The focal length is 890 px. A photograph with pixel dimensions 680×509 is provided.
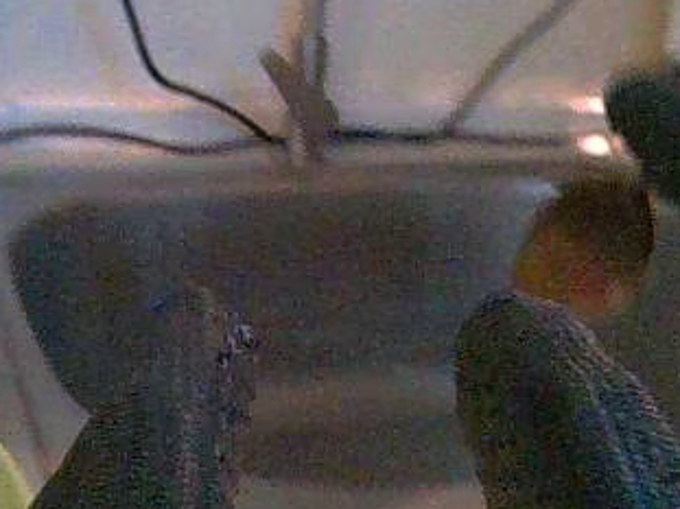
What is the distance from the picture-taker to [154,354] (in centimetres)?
8.5

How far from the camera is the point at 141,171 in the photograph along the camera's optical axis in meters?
0.583

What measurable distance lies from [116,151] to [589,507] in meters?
0.578

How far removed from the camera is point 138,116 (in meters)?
0.618

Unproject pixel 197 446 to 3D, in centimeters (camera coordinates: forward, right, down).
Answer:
(7.2, -1.2, 1.6)

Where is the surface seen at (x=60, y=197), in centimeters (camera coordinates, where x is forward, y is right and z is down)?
(51.2, -16.5, -3.3)

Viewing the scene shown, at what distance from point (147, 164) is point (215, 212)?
0.208ft

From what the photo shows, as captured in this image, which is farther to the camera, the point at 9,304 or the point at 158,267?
the point at 158,267

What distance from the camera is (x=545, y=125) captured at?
2.593 ft

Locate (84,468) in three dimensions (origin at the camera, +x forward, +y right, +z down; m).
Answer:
(0.069, -0.020, 0.017)

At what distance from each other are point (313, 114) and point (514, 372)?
525mm

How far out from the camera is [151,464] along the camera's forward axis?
0.224 feet

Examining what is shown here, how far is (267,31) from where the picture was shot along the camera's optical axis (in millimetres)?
644

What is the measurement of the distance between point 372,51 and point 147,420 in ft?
2.151

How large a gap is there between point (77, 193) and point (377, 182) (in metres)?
0.212

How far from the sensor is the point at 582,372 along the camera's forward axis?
3.12 inches

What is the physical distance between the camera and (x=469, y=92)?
0.754m

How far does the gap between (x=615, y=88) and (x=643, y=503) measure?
175 millimetres

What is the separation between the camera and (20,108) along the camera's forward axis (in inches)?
23.12
